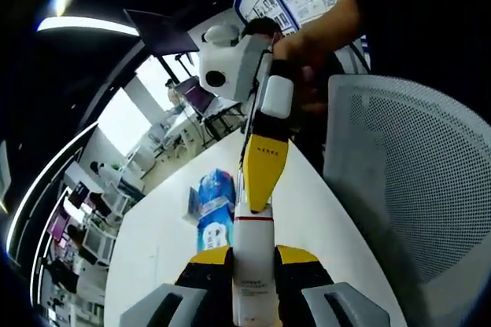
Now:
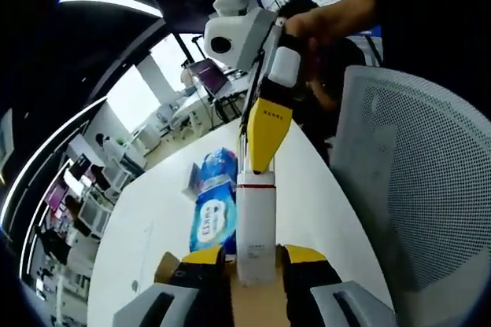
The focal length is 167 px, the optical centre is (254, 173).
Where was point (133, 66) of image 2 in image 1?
[120, 89]
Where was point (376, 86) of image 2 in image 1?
[361, 94]
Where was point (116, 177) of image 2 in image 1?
[116, 202]
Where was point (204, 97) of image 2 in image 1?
[192, 115]
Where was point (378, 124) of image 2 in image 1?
[366, 133]
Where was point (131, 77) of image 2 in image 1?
[119, 100]
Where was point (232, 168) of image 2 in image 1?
[228, 188]
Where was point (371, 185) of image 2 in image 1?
[366, 192]
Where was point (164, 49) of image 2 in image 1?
[149, 68]
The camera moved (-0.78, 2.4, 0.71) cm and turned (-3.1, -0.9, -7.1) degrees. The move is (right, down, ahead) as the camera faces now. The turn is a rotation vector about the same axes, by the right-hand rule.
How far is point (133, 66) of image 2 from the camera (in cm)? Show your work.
In image 1: (120, 89)
Lens distortion: too large to triangulate
Depth ≈ 316.2 cm
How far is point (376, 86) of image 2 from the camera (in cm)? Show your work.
In image 1: (361, 94)
Lens distortion: too large to triangulate
Depth ≈ 17.5 cm
